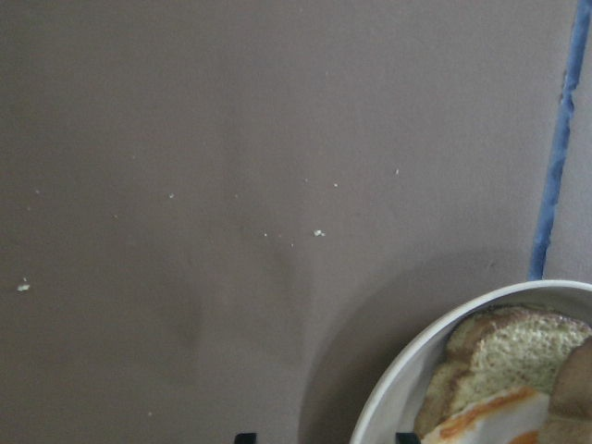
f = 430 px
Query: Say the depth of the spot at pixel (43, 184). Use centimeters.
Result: Approximately 17 centimeters
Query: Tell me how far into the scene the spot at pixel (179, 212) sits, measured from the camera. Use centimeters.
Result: Approximately 18 centimeters
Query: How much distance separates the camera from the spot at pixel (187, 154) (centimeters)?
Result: Approximately 18 centimeters
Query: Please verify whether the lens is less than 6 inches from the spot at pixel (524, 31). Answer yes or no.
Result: No
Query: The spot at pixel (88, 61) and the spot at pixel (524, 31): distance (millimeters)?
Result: Approximately 206 millimeters
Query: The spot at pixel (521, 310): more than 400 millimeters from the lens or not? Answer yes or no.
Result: No
